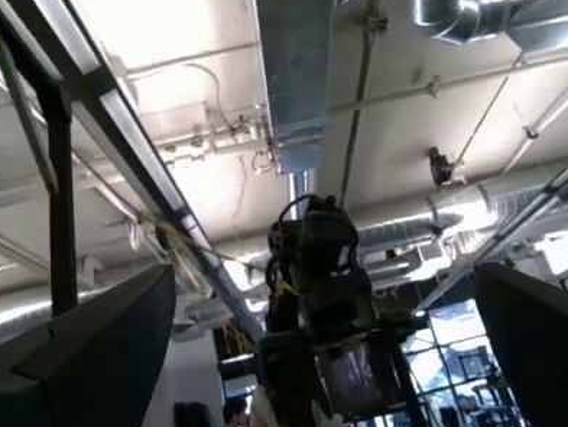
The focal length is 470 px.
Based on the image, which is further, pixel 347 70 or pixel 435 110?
pixel 435 110

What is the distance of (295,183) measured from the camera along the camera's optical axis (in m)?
3.120

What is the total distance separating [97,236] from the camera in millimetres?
3681

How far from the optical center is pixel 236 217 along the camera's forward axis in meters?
3.789

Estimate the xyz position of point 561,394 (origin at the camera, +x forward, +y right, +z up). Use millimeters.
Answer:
(79, 47, -30)

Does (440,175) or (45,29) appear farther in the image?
(440,175)

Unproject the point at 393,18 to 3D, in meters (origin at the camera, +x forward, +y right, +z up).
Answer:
(2.317, 0.549, 0.975)

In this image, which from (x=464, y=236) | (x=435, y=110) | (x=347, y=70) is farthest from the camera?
(x=464, y=236)

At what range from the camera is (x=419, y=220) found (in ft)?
13.494

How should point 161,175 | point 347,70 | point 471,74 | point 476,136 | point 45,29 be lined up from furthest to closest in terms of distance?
point 476,136, point 471,74, point 347,70, point 161,175, point 45,29

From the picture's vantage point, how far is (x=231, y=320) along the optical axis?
16.488 ft

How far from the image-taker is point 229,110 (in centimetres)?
262.8

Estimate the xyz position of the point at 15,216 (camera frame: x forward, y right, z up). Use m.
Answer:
(3.080, -1.759, -0.018)

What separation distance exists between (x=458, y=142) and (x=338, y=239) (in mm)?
3282

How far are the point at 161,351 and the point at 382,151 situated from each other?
345.1 cm

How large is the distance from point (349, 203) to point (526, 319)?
404.6 cm

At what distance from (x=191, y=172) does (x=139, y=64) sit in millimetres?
979

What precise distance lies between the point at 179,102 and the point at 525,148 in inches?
110.21

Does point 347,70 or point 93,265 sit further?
point 93,265

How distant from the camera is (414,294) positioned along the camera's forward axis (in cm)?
480.0

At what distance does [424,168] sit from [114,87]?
2.843 metres

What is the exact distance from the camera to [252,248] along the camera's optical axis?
13.415 ft

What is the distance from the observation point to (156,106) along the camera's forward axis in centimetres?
248.6
